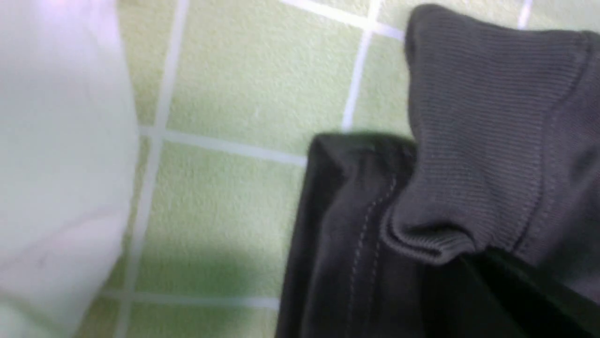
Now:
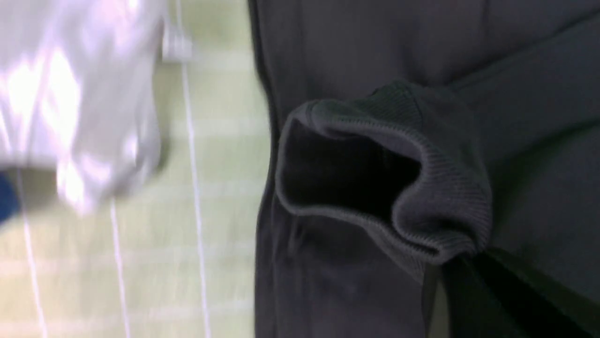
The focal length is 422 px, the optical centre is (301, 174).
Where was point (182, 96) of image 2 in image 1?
out of view
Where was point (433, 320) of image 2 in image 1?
on the gripper
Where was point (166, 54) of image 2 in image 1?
out of view
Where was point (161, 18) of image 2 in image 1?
out of view
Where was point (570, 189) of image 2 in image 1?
out of view
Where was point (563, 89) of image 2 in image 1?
out of view
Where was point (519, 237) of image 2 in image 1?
out of view
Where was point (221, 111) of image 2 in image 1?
out of view
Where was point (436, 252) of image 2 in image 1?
on the gripper
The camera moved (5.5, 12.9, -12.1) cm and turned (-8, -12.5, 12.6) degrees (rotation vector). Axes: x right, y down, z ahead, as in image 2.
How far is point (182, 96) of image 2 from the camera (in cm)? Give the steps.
In image 1: out of view, so can't triangulate
Depth ≈ 23.6 cm
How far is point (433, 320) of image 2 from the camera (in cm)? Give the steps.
In image 1: it moves with the camera, so can't triangulate
Depth ≈ 10.7 cm
